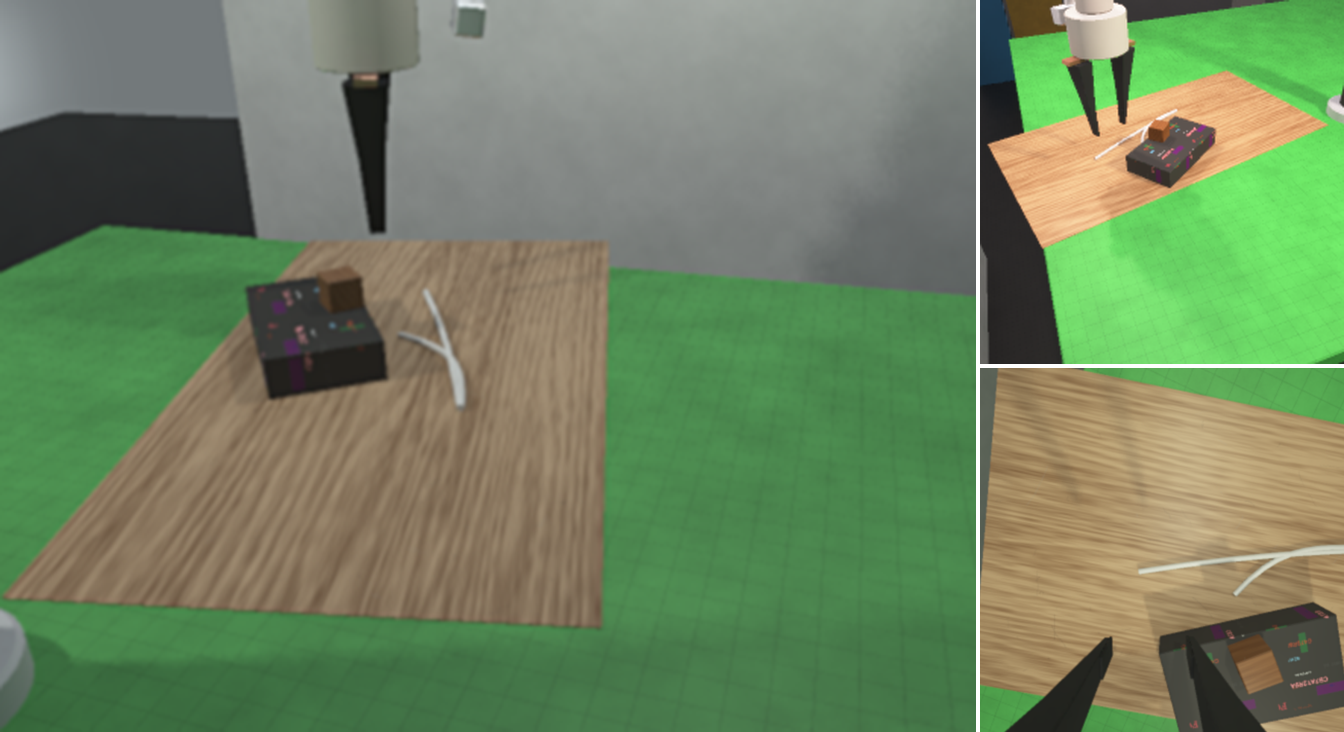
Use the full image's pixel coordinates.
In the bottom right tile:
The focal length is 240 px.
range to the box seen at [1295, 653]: 0.19m
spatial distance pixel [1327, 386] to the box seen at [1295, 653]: 0.22m
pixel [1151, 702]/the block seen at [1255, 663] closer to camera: the block seen at [1255, 663]
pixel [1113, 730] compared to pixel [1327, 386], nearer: pixel [1327, 386]
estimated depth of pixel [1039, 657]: 0.23m
